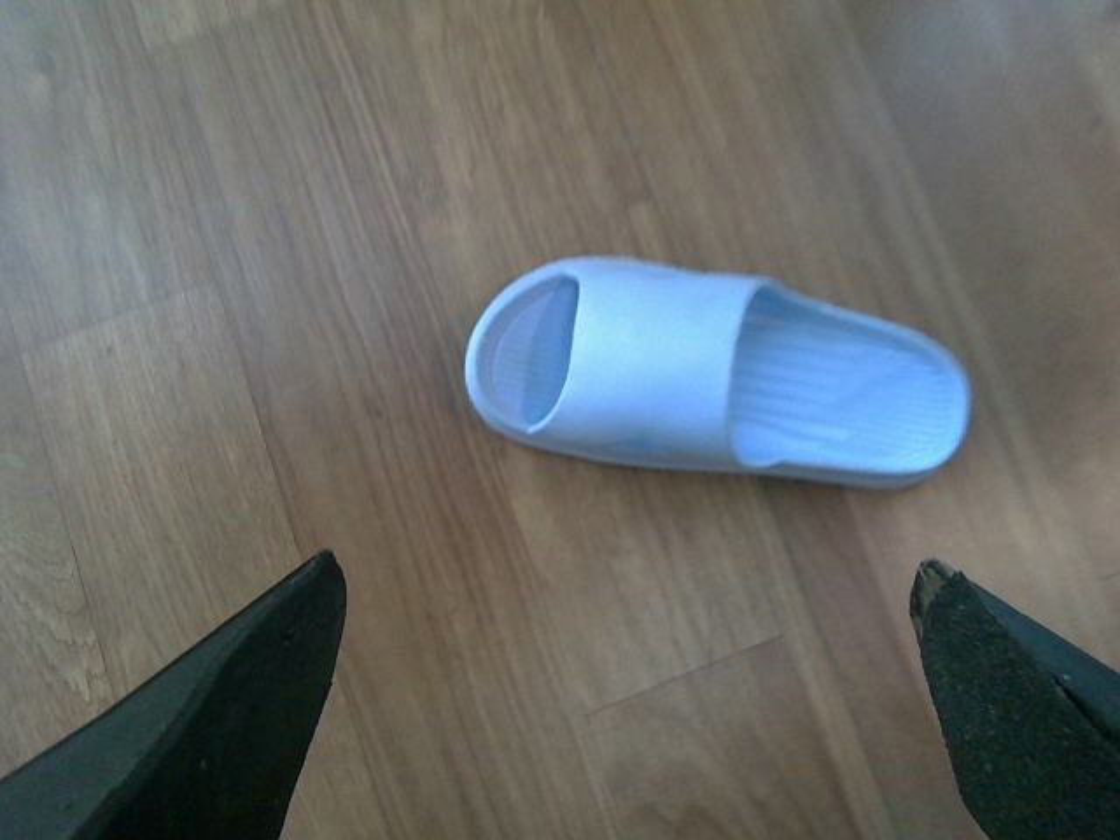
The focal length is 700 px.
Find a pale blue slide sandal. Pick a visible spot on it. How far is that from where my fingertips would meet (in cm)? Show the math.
Where the fingertips would meet: at (620, 576), depth: about 10.2 cm
Pale blue slide sandal: at (613, 359), depth: about 29.4 cm
Ahead = object depth - fingertip depth = 29.4 - 10.2 = 19.2 cm
Right of the fingertips: about 1.4 cm
Down from the fingertips: about -5.1 cm
Total distance = sqrt(ahead^2 + right^2 + down^2) = sqrt(19.2^2 + 1.4^2 + (-5.1)^2) = 19.9 cm
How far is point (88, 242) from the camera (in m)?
0.359
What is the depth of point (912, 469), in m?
0.330
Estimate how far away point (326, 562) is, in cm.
10.3
